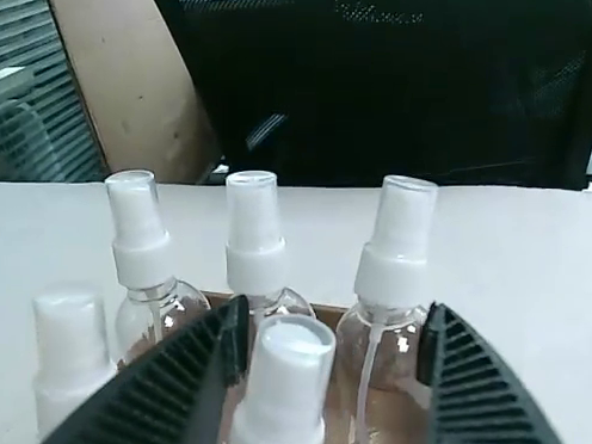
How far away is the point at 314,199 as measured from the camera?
486mm

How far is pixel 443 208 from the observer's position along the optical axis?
1.467ft

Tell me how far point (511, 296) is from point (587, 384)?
0.076 m

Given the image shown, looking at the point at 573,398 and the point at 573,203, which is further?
the point at 573,203

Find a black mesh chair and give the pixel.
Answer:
[398, 57]

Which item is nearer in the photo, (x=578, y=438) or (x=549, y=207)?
(x=578, y=438)

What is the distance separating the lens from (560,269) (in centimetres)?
36.8

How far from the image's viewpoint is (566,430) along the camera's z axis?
26.4 centimetres

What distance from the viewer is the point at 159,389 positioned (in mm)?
98

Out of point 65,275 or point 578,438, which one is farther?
point 65,275

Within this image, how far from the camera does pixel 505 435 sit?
0.085 metres

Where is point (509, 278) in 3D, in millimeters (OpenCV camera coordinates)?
(144, 38, 365)

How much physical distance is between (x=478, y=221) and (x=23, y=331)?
1.139ft

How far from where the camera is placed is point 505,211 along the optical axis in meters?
0.433

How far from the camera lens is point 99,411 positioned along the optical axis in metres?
0.091

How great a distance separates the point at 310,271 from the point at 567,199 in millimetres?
218

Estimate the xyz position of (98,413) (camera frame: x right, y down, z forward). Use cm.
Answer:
(-3.3, 3.2, 9.0)

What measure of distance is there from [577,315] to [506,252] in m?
0.072
